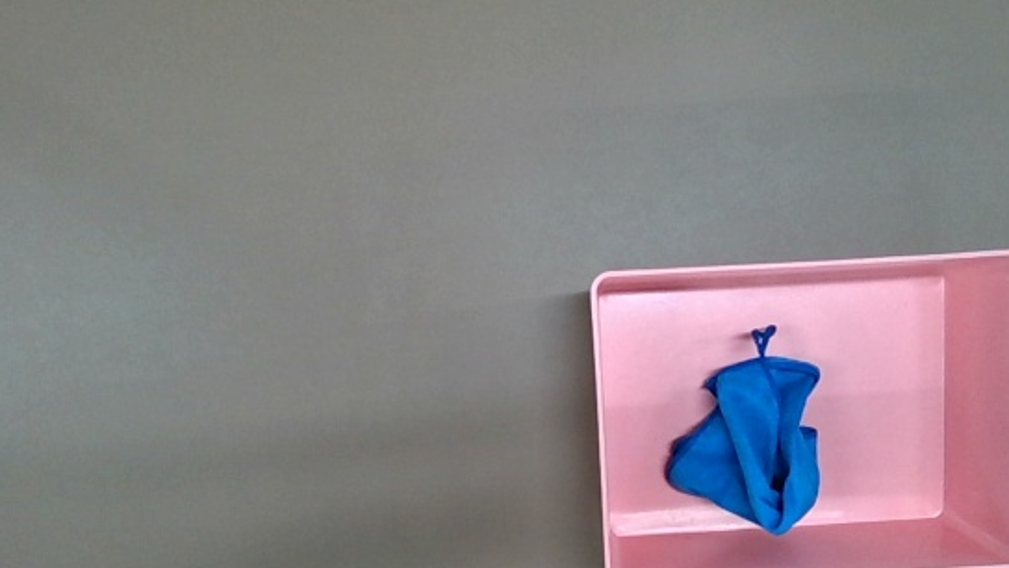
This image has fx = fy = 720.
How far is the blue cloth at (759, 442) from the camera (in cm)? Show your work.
Actual span ≈ 13.6 cm
Endpoints: (726, 509), (799, 363)
Span in the image = sqrt((799 - 726)^2 + (509 - 363)^2) = 163 px
Distance from the camera = focal length * actual span / span in the image = 720 * 13.6 / 163 = 60.1 cm
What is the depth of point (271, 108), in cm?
59.5
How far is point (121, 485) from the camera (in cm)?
63.6
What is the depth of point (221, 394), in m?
0.62
